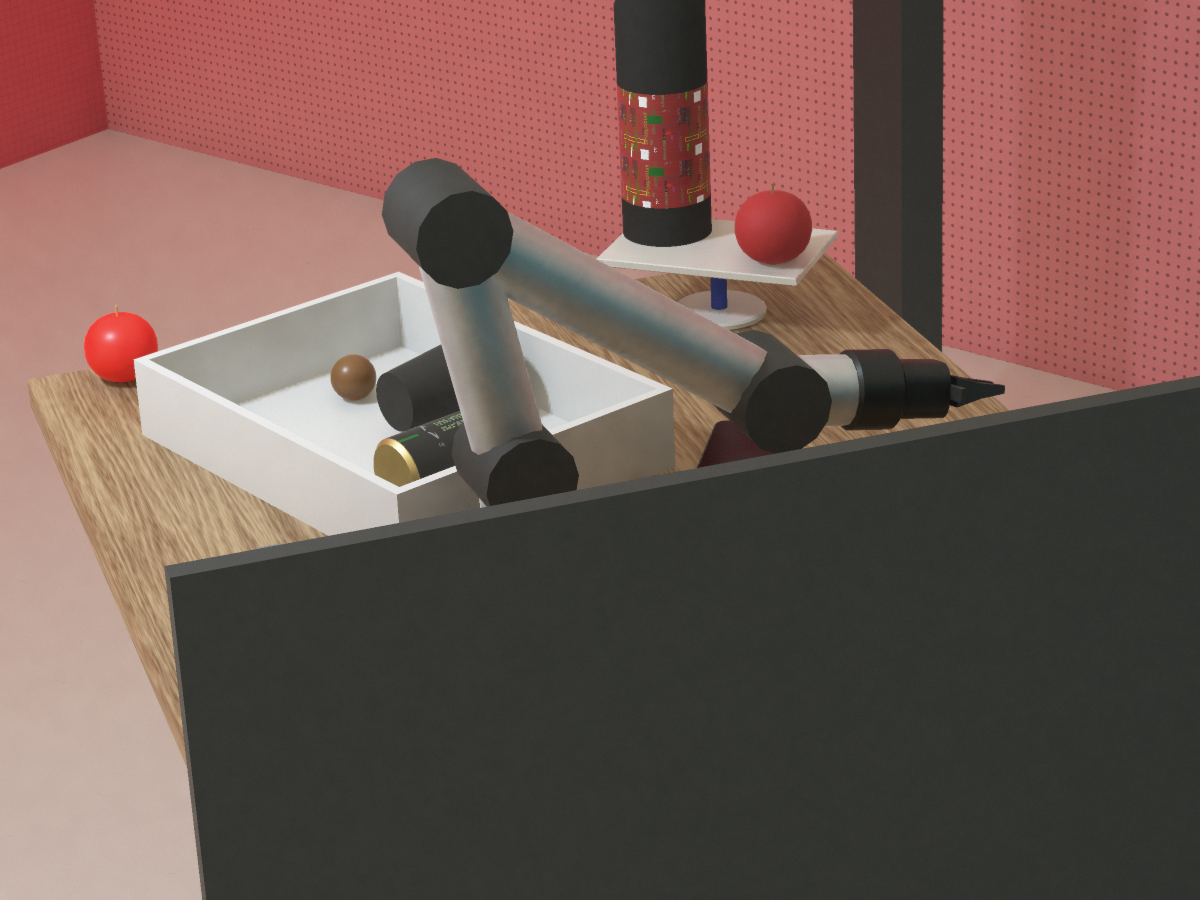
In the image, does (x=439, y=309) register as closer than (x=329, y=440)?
Yes

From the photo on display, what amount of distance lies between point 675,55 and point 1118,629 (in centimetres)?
77.5

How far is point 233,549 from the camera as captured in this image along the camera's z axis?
102.59 inches

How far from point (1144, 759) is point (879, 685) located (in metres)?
0.264

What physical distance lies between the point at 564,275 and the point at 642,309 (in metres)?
0.079

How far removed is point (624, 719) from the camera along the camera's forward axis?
233.9 centimetres

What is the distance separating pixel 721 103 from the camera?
548.4 centimetres

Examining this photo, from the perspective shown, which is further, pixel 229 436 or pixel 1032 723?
pixel 229 436

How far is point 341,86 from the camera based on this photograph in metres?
6.104

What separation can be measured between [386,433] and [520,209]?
10.281 feet

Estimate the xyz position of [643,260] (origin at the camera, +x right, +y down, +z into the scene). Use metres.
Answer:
(0.042, -0.183, 2.972)

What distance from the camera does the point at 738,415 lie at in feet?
8.282

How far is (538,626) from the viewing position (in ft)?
7.488

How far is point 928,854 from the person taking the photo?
2484 mm

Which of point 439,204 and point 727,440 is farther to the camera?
point 727,440

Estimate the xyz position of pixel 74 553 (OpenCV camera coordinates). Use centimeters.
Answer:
(-81.1, 16.0, 475.6)

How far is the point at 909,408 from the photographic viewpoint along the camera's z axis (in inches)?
101.50

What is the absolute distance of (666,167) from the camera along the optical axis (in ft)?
9.738

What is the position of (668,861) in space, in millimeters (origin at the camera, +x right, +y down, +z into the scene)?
(53, 321, 2403)

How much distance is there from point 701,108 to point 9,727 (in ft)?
5.730

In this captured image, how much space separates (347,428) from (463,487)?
0.284 m
